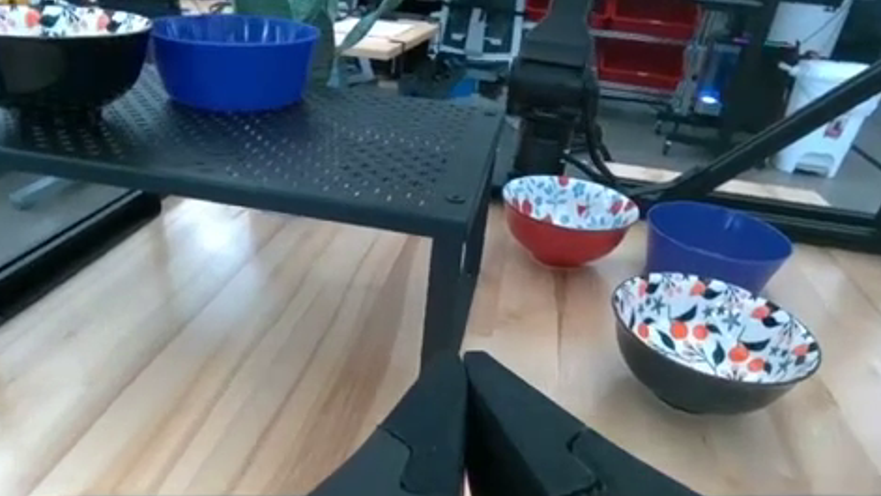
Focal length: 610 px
- The floral mini bowl near column 719, row 349 — how wide is it in reality?
[1] 65 millimeters
[2] 213 millimeters
[3] 384 millimeters
[4] 118 millimeters
- [4] 118 millimeters
- Checking: how far is the blue bowl near column 232, row 58 from my camera right now?
[1] 740 millimeters
[2] 372 millimeters
[3] 1471 millimeters
[4] 2925 millimeters
- [2] 372 millimeters
- please estimate depth for the floral mini bowl near column 719, row 349
[1] 413 millimeters
[2] 270 millimeters
- [1] 413 millimeters
